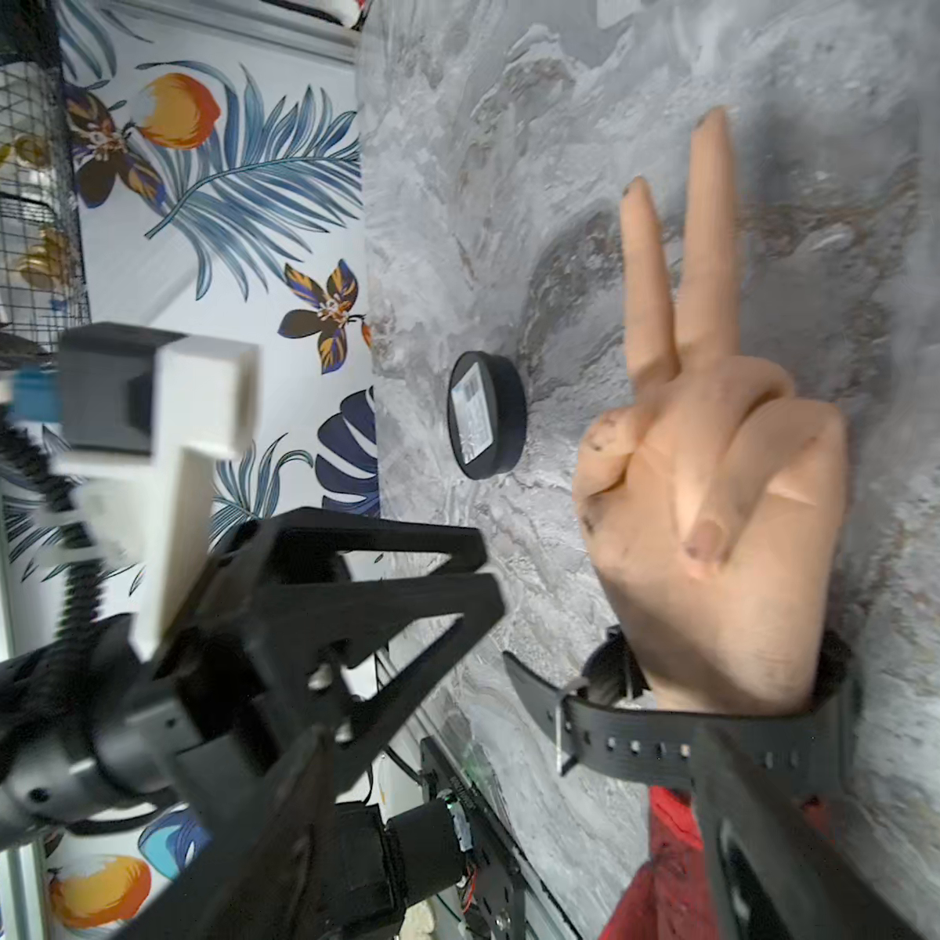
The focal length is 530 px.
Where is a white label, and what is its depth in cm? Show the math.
Location: (470, 406)
Endpoints: (464, 373), (478, 455)
Span in the image = sqrt((478 - 464)**2 + (455 - 373)**2) = 83 px
Physical span ~ 5.4 cm
Distance = focal length * physical span / span in the image = 530 * 5.4 / 83 = 34.5 cm
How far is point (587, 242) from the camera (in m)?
0.27
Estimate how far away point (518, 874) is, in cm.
39.0
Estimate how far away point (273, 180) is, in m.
0.63
